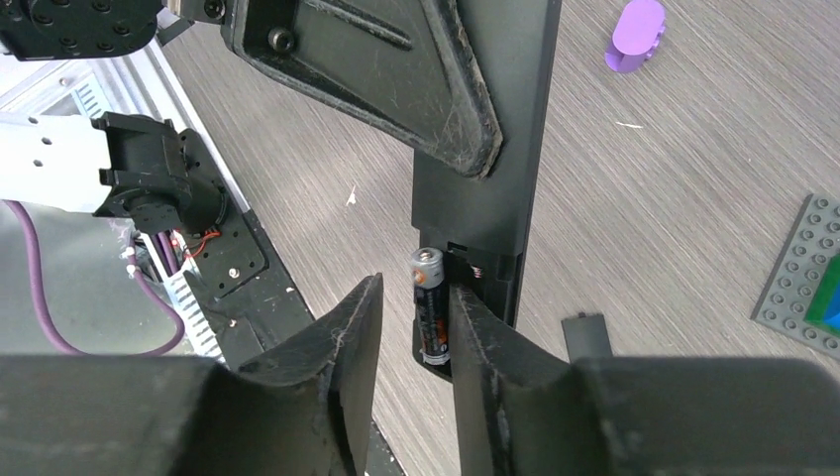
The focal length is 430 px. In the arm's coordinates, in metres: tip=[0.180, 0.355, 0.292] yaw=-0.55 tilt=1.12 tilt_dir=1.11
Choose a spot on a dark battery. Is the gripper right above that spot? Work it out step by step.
Dark battery: pixel (431, 307)
Where the gripper would land: (413, 287)
Offset right in the image ≈ 0.007 m
Offset up in the image ≈ -0.007 m
Image right, in the arm's axes = (cos(yaw), sin(yaw)) = (cos(-0.55), sin(-0.55)) = (0.853, -0.523)
Image up, in the arm's axes = (-sin(yaw), cos(yaw)) = (0.523, 0.853)
Move = offset right × image right + offset up × image up = 0.007 × (0.853, -0.523) + (-0.007) × (0.523, 0.853) = (0.002, -0.010) m
New position = tip + move = (0.180, 0.355) + (0.002, -0.010) = (0.182, 0.345) m
Distance to move = √(0.002² + (-0.010)²) = 0.010 m
Lined up (within 0.02 m)? 0.010 < 0.02, so yes
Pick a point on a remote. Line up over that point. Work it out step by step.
Remote: pixel (497, 203)
Where the gripper would land: (413, 287)
Offset right in the image ≈ 0.029 m
Offset up in the image ≈ 0.019 m
Image right, in the arm's axes = (cos(yaw), sin(yaw)) = (cos(-0.55), sin(-0.55)) = (0.853, -0.523)
Image up, in the arm's axes = (-sin(yaw), cos(yaw)) = (0.523, 0.853)
Move = offset right × image right + offset up × image up = 0.029 × (0.853, -0.523) + 0.019 × (0.523, 0.853) = (0.035, 0.001) m
New position = tip + move = (0.180, 0.355) + (0.035, 0.001) = (0.215, 0.356) m
Distance to move = √(0.035² + 0.001²) = 0.035 m
Lined up to begin with (within 0.02 m)? 0.035 ≥ 0.02, so no
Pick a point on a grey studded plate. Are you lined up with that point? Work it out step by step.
Grey studded plate: pixel (804, 278)
Where the gripper would land: (413, 287)
Offset right in the image ≈ 0.294 m
Offset up in the image ≈ 0.036 m
Image right, in the arm's axes = (cos(yaw), sin(yaw)) = (cos(-0.55), sin(-0.55)) = (0.853, -0.523)
Image up, in the arm's axes = (-sin(yaw), cos(yaw)) = (0.523, 0.853)
Move = offset right × image right + offset up × image up = 0.294 × (0.853, -0.523) + 0.036 × (0.523, 0.853) = (0.270, -0.123) m
New position = tip + move = (0.180, 0.355) + (0.270, -0.123) = (0.450, 0.232) m
Distance to move = √(0.270² + (-0.123)²) = 0.297 m
Lined up (within 0.02 m)? 0.297 ≥ 0.02, so no
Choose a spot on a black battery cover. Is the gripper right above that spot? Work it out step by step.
Black battery cover: pixel (586, 332)
Where the gripper would land: (413, 287)
Offset right in the image ≈ 0.110 m
Offset up in the image ≈ -0.010 m
Image right, in the arm's axes = (cos(yaw), sin(yaw)) = (cos(-0.55), sin(-0.55)) = (0.853, -0.523)
Image up, in the arm's axes = (-sin(yaw), cos(yaw)) = (0.523, 0.853)
Move = offset right × image right + offset up × image up = 0.110 × (0.853, -0.523) + (-0.010) × (0.523, 0.853) = (0.089, -0.066) m
New position = tip + move = (0.180, 0.355) + (0.089, -0.066) = (0.269, 0.289) m
Distance to move = √(0.089² + (-0.066)²) = 0.111 m
Lined up (within 0.02 m)? 0.111 ≥ 0.02, so no
